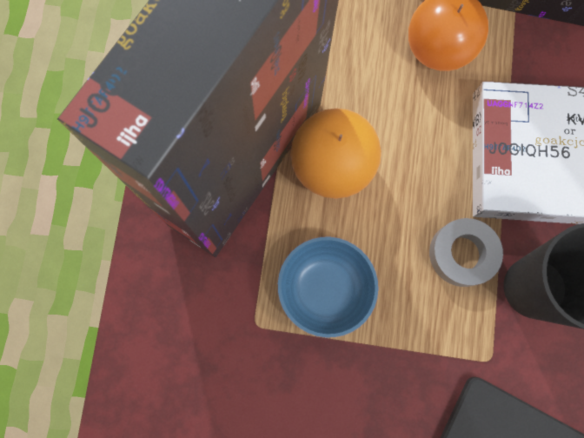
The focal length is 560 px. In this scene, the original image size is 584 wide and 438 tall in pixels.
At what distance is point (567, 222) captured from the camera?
21.43 inches

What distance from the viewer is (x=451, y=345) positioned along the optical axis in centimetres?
52.1

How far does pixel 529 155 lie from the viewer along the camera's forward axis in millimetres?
528

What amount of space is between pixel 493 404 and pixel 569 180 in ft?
0.71

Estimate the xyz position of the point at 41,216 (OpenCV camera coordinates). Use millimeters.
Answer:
(-652, -6, 1416)

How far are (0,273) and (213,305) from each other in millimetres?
1090

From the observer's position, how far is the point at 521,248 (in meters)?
0.54

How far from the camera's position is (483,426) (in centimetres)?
49.7

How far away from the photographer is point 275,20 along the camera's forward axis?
0.29 m

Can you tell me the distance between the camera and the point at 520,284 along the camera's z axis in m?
0.48

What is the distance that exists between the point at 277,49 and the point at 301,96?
0.440 feet

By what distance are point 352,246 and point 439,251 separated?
8.1 centimetres

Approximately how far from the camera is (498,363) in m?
0.52

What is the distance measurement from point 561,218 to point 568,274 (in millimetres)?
51

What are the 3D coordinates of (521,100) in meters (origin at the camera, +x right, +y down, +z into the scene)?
(0.218, -0.113, 0.539)

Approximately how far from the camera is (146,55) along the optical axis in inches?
10.73

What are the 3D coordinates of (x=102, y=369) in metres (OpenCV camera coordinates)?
(-0.176, 0.141, 0.511)
